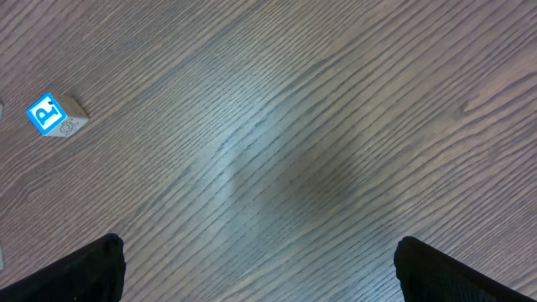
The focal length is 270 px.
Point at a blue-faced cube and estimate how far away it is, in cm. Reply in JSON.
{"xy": [56, 116], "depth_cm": 24.8}
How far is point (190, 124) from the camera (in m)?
0.27
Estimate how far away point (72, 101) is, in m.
0.27
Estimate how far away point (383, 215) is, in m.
0.26
